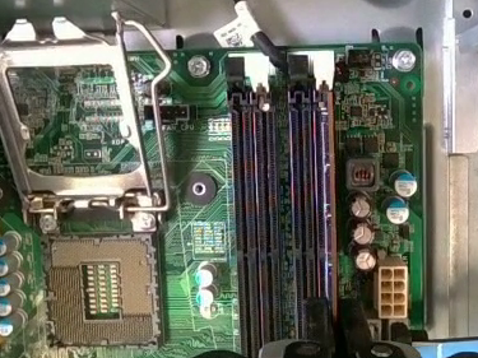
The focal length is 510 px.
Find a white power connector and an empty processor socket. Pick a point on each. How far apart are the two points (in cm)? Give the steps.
White power connector: at (388, 293), depth ≈ 17.6 cm
Empty processor socket: at (101, 287), depth ≈ 18.5 cm
Offset in the image plane ≈ 10.4 cm
Depth offset = 18.5 - 17.6 = 0.9 cm
Total distance = sqrt(offset in the image plane^2 + depth offset^2) = sqrt(10.4^2 + 0.9^2) = 10.4 cm
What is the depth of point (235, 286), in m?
0.185
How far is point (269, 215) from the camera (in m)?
0.169
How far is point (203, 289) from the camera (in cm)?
18.3
